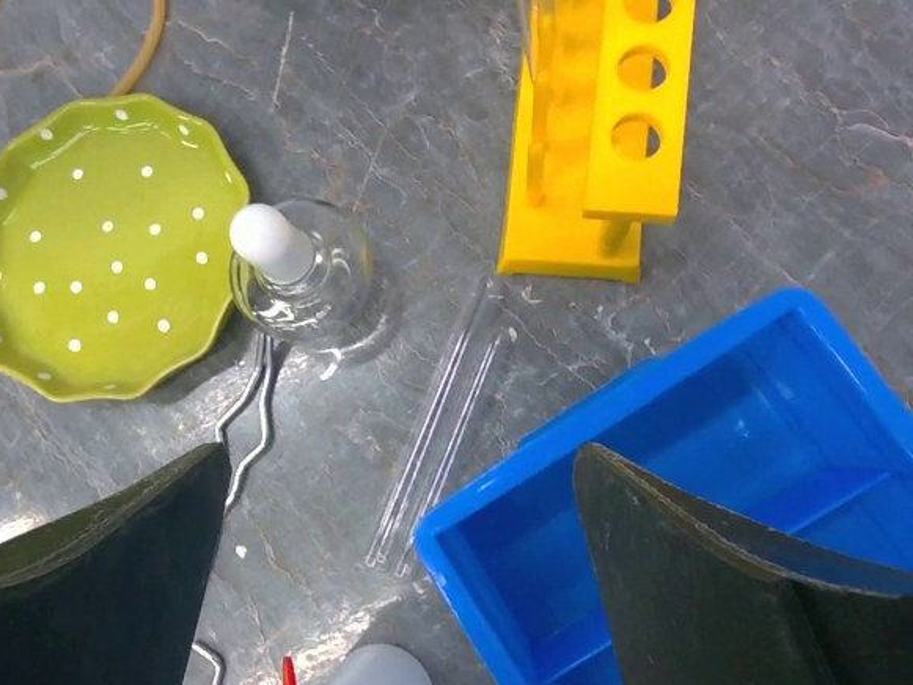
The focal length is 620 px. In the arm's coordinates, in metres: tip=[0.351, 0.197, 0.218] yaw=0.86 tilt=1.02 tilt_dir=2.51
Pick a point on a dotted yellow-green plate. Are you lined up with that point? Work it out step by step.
Dotted yellow-green plate: at (93, 274)
Where the gripper would land if lowered straight down: (446, 470)
Offset right in the picture ~ -0.221 m
Offset up in the picture ~ 0.124 m
Picture right, in the arm's axes = (cos(yaw), sin(yaw)) = (cos(0.86), sin(0.86)) = (0.652, 0.758)
Picture up, in the arm's axes = (-sin(yaw), cos(yaw)) = (-0.758, 0.652)
Move = offset right * picture right + offset up * picture up = -0.221 * (0.652, 0.758) + 0.124 * (-0.758, 0.652) = (-0.238, -0.087) m
Goal = tip + move = (0.351, 0.197) + (-0.238, -0.087) = (0.113, 0.110) m
Distance to move = sqrt((-0.238)**2 + (-0.087)**2) = 0.253 m
Lined up (within 0.02 m)? 0.253 >= 0.02, so no
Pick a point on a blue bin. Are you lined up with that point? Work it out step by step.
Blue bin: at (767, 417)
Where the gripper would land if lowered straight down: (446, 470)
Offset right in the picture ~ 0.171 m
Offset up in the picture ~ 0.027 m
Picture right, in the arm's axes = (cos(yaw), sin(yaw)) = (cos(0.86), sin(0.86)) = (0.652, 0.758)
Picture up, in the arm's axes = (-sin(yaw), cos(yaw)) = (-0.758, 0.652)
Move = offset right * picture right + offset up * picture up = 0.171 * (0.652, 0.758) + 0.027 * (-0.758, 0.652) = (0.091, 0.147) m
Goal = tip + move = (0.351, 0.197) + (0.091, 0.147) = (0.442, 0.344) m
Distance to move = sqrt(0.091**2 + 0.147**2) = 0.173 m
Lined up (within 0.02 m)? 0.173 >= 0.02, so no
